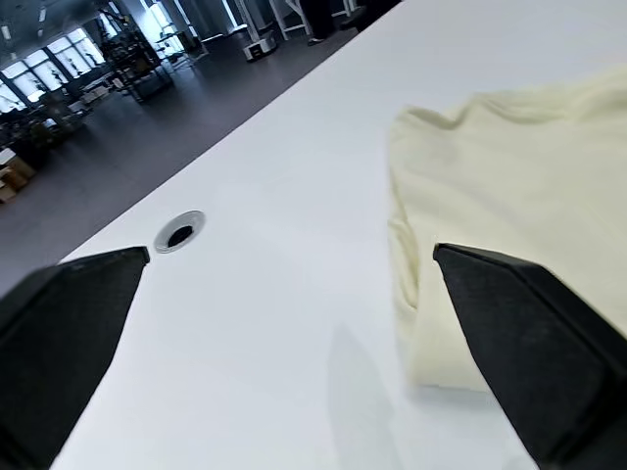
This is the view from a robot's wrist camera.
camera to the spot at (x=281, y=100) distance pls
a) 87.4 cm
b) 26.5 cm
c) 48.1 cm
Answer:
c) 48.1 cm
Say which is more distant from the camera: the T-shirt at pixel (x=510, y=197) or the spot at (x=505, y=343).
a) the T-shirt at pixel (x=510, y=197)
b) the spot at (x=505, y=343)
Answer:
a) the T-shirt at pixel (x=510, y=197)
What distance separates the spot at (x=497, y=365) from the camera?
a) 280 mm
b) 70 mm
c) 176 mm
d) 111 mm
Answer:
b) 70 mm
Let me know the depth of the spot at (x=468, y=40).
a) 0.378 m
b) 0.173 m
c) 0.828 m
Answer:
a) 0.378 m
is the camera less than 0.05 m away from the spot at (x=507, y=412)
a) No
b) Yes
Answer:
a) No
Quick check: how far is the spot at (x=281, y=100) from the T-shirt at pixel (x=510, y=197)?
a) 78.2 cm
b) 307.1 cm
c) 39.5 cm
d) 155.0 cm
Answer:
c) 39.5 cm
